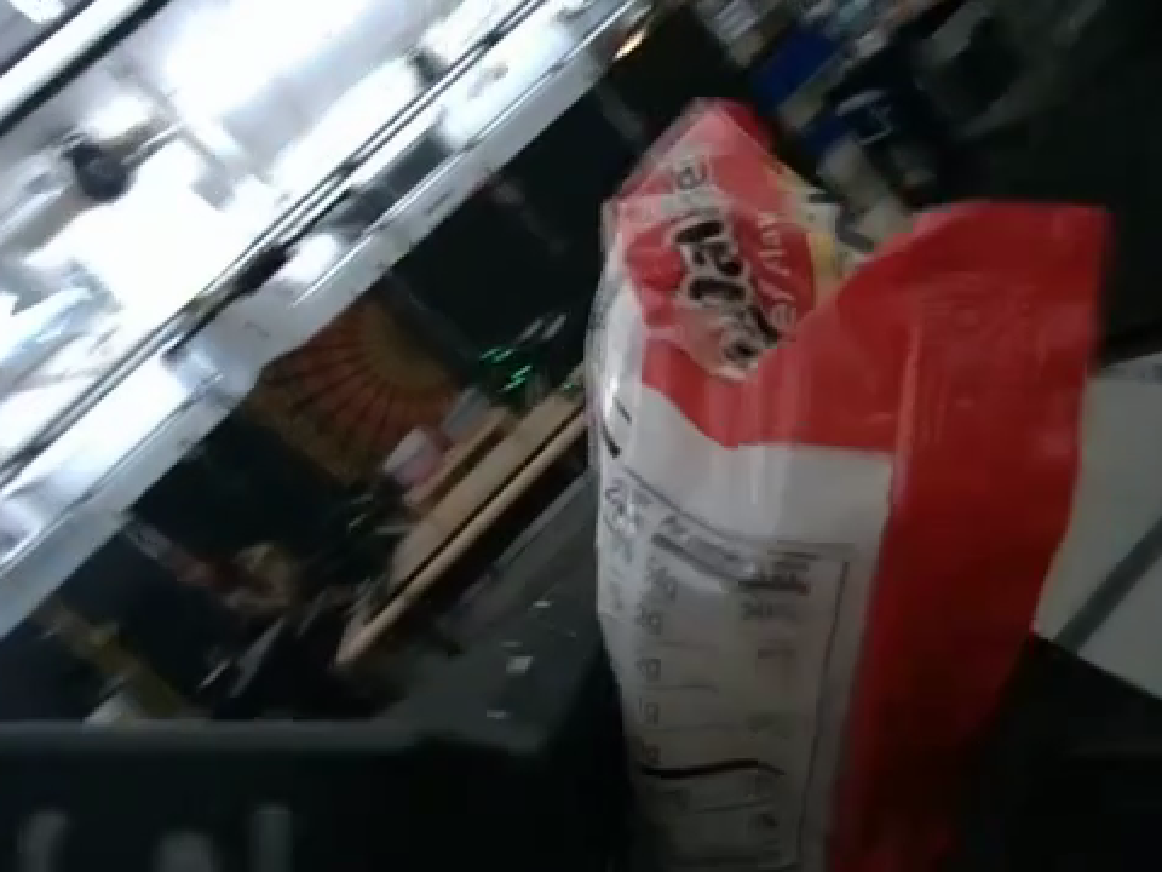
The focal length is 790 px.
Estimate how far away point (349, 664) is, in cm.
246.7
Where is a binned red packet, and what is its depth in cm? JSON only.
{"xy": [838, 386], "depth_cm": 6.4}
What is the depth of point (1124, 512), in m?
1.814
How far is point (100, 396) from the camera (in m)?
3.529
